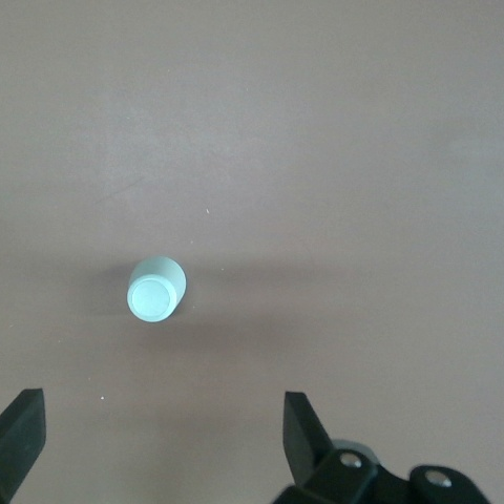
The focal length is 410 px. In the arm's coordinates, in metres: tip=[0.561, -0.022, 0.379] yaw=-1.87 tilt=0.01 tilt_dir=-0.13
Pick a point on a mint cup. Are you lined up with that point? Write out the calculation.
Mint cup: pixel (156, 291)
Where the gripper would land: (185, 267)
Error right in the image: about -0.031 m
Error up in the image: about -0.014 m
Image right, in the arm's axes = (cos(yaw), sin(yaw)) = (cos(-1.87), sin(-1.87)) = (-0.295, -0.956)
Image up, in the arm's axes = (-sin(yaw), cos(yaw)) = (0.956, -0.295)
Move = error right * image right + error up * image up = -0.031 * (-0.295, -0.956) + (-0.014) * (0.956, -0.295) = (-0.004, 0.034) m
Goal = tip + move = (0.561, -0.022) + (-0.004, 0.034) = (0.557, 0.012) m
Length of the move = sqrt((-0.004)^2 + 0.034^2) = 0.034 m
Lined up (within 0.02 m)? 0.034 >= 0.02, so no
